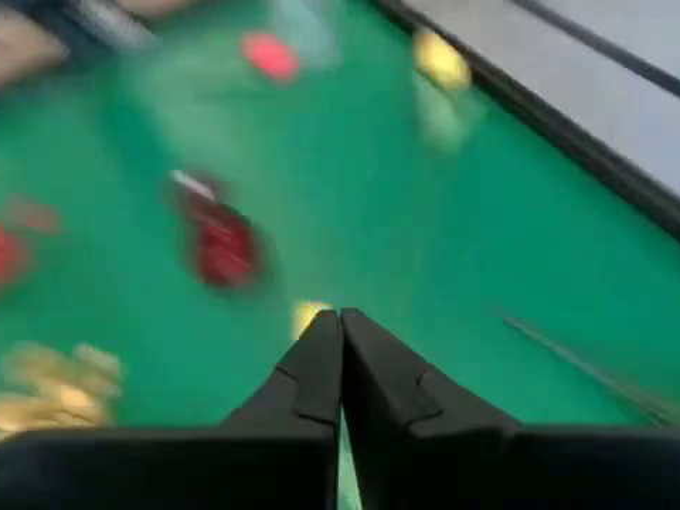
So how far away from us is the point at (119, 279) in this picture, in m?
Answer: ~0.41m
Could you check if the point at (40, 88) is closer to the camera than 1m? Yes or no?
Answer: Yes
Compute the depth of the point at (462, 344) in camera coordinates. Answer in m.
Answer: ~0.35m
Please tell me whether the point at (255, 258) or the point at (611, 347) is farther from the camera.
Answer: The point at (255, 258)
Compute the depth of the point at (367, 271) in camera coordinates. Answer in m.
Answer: ~0.39m
